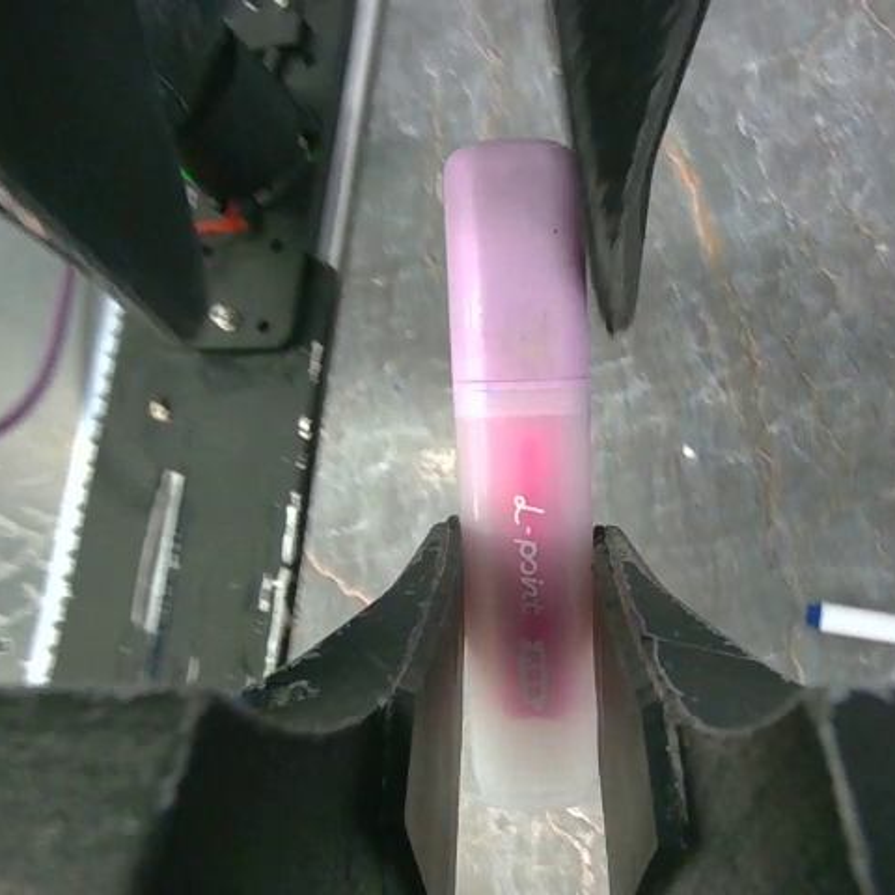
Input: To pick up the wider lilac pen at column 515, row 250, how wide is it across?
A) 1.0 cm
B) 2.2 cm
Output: B) 2.2 cm
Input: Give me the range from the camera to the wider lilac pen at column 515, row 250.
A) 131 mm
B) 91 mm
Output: A) 131 mm
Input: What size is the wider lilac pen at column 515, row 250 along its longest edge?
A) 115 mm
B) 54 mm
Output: A) 115 mm
